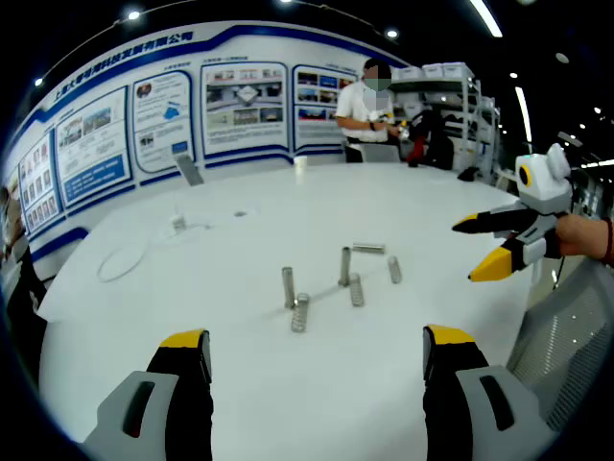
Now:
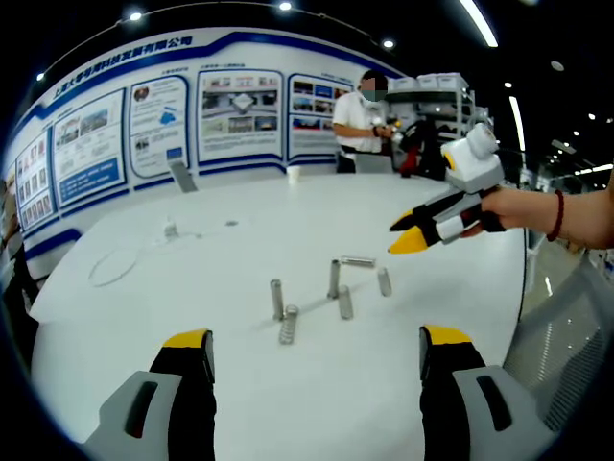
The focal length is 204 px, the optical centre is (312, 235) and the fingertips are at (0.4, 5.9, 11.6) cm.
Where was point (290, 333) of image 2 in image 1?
[302, 320]
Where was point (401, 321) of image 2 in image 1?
[411, 308]
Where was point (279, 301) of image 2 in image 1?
[291, 288]
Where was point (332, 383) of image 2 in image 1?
[343, 371]
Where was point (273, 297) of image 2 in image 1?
[285, 284]
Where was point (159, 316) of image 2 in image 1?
[167, 309]
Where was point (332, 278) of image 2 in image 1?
[343, 265]
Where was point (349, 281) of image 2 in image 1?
[360, 269]
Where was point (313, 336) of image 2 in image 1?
[324, 324]
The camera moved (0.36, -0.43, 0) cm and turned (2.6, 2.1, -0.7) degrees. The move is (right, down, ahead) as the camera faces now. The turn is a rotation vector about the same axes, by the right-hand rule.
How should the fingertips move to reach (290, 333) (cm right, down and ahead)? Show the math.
In image 1: (302, 320)
Lens distortion: small
With the camera's turn undone = (302, 320) rotated by (-2.6, -2.1, 0.7) degrees = (293, 331)
Disparity in x = 293 - 290 = 3 px, too small to triangulate
Depth by eye ≈ 21.5 cm
Right of the camera ≈ -2.5 cm
Down from the camera ≈ 11.2 cm
From the fingertips = (right, down, depth) - fingertips = (-2.5, 11.2, 21.5) - (0.4, 5.9, 11.6) = (-2.9, 5.3, 9.9) cm
Between the fingers? no
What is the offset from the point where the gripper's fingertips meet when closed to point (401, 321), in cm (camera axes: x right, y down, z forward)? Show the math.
In image 1: (411, 308)
Lens distortion: too large to triangulate
Depth by eye ≈ 22.7 cm
Right of the camera ≈ 11.4 cm
Down from the camera ≈ 11.0 cm
From the fingertips = (right, down, depth) - fingertips = (11.4, 11.0, 22.7) - (0.4, 5.9, 11.6) = (11.0, 5.1, 11.1) cm
Between the fingers? no
